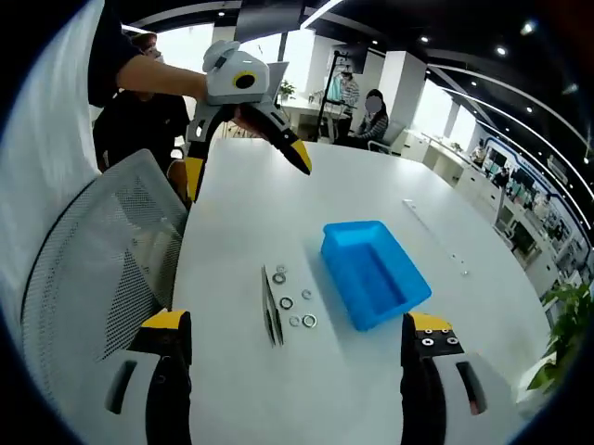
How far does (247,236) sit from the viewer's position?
0.323m

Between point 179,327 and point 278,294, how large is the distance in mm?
185

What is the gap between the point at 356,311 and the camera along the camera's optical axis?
0.228 meters

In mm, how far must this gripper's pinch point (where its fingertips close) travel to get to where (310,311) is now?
127

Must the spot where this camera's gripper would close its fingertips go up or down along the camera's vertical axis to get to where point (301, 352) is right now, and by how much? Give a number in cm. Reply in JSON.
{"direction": "down", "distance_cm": 8.6}

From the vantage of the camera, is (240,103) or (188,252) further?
(188,252)

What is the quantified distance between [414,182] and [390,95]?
12.028ft

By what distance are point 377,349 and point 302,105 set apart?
2.552 m

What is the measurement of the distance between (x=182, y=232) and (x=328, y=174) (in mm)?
424

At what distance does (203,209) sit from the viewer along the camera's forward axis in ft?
1.165

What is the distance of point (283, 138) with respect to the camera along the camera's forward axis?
239mm

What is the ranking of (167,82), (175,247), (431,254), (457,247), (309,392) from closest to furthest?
1. (309,392)
2. (167,82)
3. (175,247)
4. (431,254)
5. (457,247)

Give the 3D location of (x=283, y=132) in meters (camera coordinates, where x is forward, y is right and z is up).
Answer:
(0.237, -0.020, 0.125)

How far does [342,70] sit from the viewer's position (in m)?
1.429

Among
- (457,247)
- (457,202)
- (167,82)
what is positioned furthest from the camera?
(457,202)

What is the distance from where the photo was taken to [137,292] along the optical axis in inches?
7.22

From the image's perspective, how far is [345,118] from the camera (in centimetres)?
210.8

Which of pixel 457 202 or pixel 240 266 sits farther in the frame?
pixel 457 202

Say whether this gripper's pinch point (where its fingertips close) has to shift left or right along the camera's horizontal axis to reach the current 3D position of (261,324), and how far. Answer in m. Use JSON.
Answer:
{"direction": "left", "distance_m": 0.050}

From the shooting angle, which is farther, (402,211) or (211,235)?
(402,211)

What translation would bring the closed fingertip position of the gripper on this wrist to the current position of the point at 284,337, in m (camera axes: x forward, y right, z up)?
(0.083, -0.021, -0.071)

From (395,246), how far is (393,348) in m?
0.166

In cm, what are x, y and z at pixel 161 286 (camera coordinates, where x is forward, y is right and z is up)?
(23.1, -20.4, -8.9)

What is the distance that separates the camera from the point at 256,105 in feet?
0.732

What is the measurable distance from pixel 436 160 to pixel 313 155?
9.636 ft

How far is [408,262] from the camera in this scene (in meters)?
0.271

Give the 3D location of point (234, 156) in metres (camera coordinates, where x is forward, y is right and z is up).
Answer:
(0.567, -0.203, 0.223)
